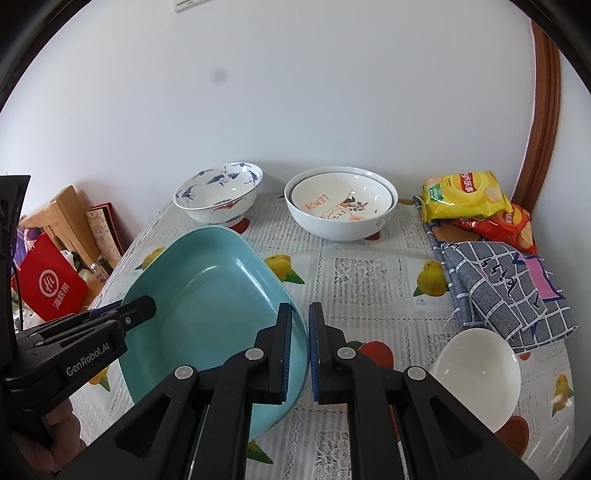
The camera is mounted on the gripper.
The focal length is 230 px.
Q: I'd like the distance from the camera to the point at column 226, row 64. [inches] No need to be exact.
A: 13 in
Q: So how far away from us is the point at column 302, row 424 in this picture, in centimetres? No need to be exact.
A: 19 cm
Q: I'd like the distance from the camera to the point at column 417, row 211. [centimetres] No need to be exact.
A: 44 cm
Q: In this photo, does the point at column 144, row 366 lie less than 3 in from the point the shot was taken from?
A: no
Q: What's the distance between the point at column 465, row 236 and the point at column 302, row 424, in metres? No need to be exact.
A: 0.42 m
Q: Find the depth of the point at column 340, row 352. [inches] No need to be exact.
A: 3 in
